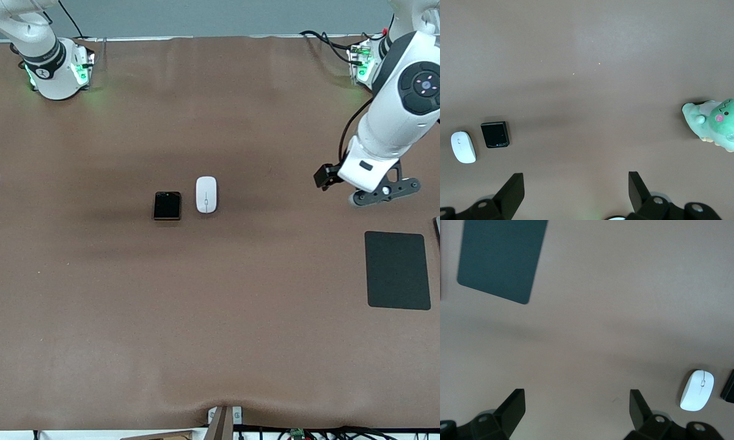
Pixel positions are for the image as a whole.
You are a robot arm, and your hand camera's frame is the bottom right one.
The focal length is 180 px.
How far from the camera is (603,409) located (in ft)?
1.519

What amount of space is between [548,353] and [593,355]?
10.9 cm

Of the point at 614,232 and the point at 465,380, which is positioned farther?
the point at 465,380

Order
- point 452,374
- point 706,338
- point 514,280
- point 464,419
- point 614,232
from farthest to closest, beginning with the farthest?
point 464,419 → point 452,374 → point 706,338 → point 514,280 → point 614,232

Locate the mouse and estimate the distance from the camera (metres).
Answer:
(697, 390), 0.419 metres

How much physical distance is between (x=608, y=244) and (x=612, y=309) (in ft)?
0.445

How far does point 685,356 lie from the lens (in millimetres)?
425

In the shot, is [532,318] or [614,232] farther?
[532,318]

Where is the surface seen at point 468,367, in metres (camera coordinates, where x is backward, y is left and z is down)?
(-0.439, 0.299, 0.089)

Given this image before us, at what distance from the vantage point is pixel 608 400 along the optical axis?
1.497ft

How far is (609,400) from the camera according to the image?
1.496 feet

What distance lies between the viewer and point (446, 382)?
0.450 meters

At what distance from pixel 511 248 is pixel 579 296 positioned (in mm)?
174

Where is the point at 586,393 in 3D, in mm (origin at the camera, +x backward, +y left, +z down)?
(-452, 6, 157)

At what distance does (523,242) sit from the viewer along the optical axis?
368 mm

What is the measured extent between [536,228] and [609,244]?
15.2 centimetres

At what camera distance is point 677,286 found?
1.270 ft

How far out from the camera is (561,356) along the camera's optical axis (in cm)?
42.9
